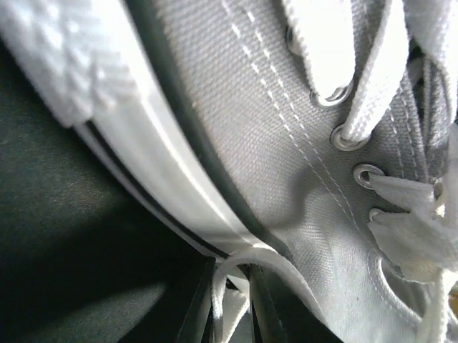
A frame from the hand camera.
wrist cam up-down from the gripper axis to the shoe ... up: 4 cm
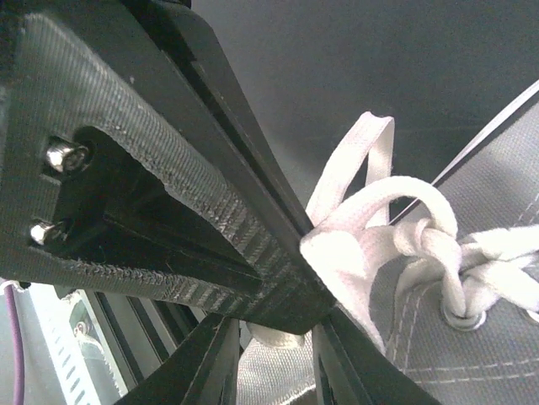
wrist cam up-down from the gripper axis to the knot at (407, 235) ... up: 3 cm
